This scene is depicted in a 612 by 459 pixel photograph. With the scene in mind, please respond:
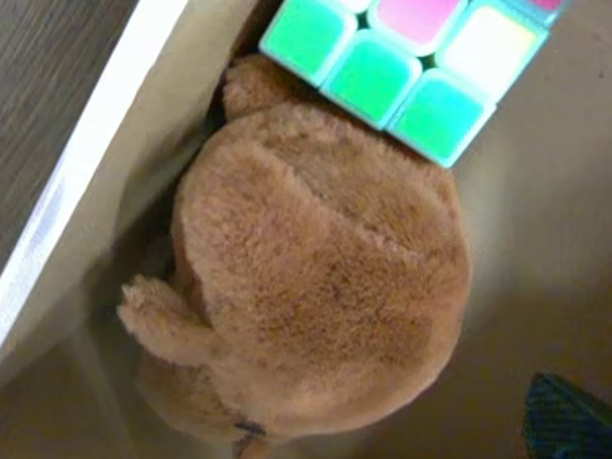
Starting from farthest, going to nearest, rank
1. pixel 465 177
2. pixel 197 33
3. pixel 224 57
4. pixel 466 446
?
1. pixel 466 446
2. pixel 465 177
3. pixel 224 57
4. pixel 197 33

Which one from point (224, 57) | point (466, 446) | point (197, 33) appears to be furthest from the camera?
point (466, 446)

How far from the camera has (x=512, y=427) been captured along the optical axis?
21.1cm

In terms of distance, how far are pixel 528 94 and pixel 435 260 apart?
8.8 cm

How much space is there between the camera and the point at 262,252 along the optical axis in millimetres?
114

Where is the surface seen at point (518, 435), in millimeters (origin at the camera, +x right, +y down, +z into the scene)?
(79, 78, 211)

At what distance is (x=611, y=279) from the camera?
19.2 cm

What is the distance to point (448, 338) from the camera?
0.441 ft

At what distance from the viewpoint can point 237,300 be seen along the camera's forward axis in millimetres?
117

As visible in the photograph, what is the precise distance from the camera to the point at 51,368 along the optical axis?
5.80 inches

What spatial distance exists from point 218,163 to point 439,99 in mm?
55

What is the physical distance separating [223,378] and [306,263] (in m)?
0.041

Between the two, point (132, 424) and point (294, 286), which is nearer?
point (294, 286)

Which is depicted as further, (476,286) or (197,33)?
(476,286)

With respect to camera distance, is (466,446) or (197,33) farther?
(466,446)

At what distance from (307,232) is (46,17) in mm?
158

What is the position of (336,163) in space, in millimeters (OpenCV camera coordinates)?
(7, -16, 125)

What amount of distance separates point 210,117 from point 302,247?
0.069 metres

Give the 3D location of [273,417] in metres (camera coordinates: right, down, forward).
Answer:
(-0.009, 0.049, 0.137)

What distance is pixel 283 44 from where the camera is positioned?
130 mm

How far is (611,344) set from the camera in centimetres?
19.7

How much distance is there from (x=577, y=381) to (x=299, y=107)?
0.482 feet

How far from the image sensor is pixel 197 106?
14.7cm
